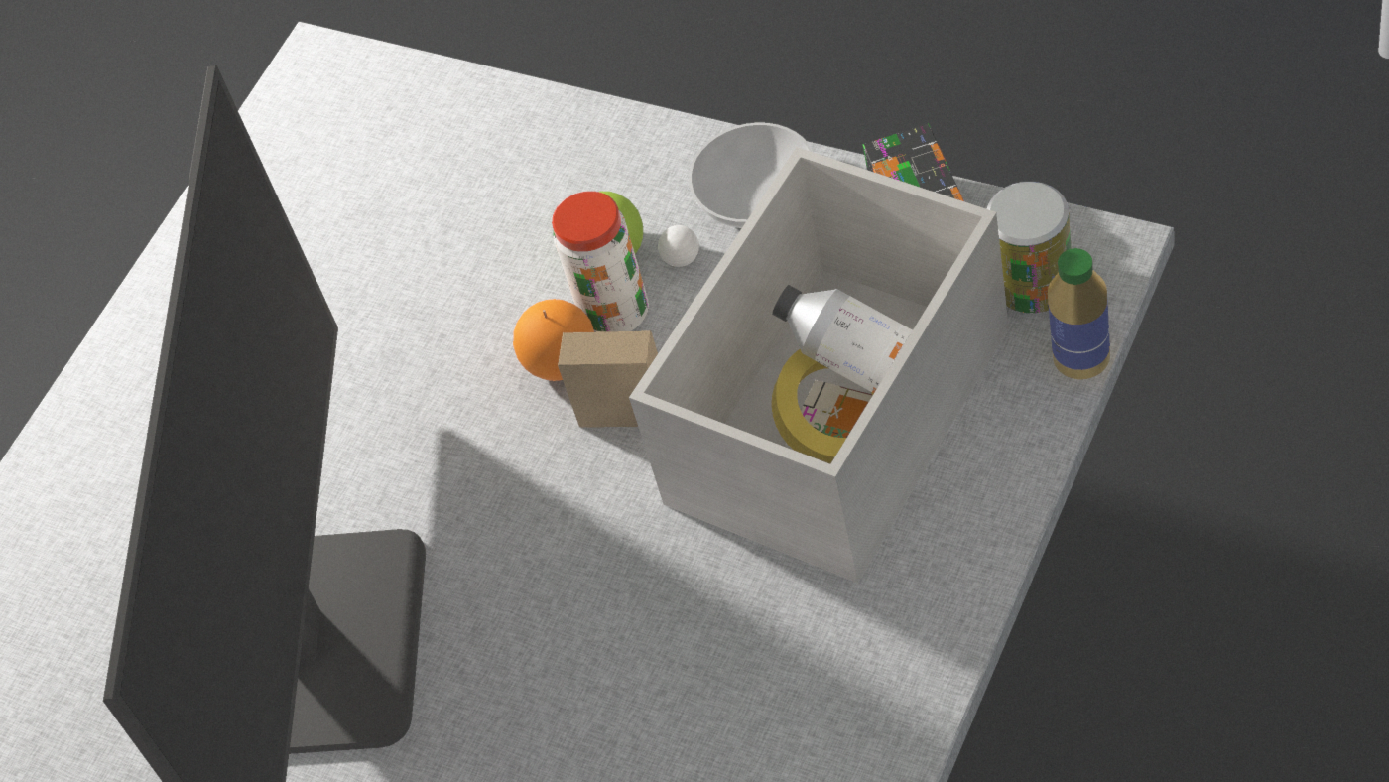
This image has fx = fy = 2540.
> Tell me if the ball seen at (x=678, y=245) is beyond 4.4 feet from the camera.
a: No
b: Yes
b
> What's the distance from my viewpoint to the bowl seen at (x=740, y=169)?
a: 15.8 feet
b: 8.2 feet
b
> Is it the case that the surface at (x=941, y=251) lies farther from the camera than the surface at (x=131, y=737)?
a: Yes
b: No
a
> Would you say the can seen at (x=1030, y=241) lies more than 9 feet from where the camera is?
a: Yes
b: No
b
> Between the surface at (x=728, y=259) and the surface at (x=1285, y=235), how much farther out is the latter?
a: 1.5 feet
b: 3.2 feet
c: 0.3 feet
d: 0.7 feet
b
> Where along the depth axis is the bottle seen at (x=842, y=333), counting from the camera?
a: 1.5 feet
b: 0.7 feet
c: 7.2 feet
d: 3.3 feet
c
